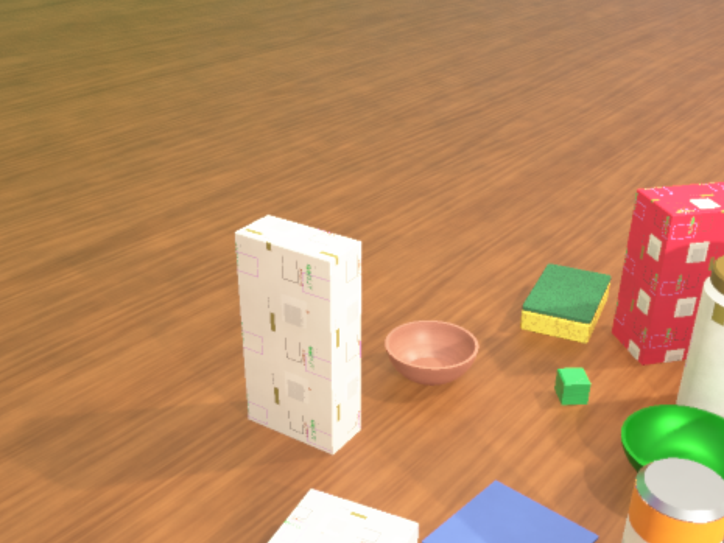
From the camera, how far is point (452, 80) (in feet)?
5.745

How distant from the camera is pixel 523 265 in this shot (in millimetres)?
1025

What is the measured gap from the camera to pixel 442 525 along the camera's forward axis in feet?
2.079

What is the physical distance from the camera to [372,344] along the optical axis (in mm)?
865

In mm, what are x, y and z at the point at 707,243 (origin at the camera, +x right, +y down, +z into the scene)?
(310, -25, 785)

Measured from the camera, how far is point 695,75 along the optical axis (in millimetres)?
1809

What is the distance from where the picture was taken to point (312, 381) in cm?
68.9

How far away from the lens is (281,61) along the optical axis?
6.111ft

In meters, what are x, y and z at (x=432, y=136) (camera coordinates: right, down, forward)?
(0.114, -0.218, 1.443)

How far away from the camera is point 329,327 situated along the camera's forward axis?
65.6 cm

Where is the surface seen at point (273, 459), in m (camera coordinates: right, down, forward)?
(-0.072, 0.153, 0.704)

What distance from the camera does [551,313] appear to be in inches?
34.21
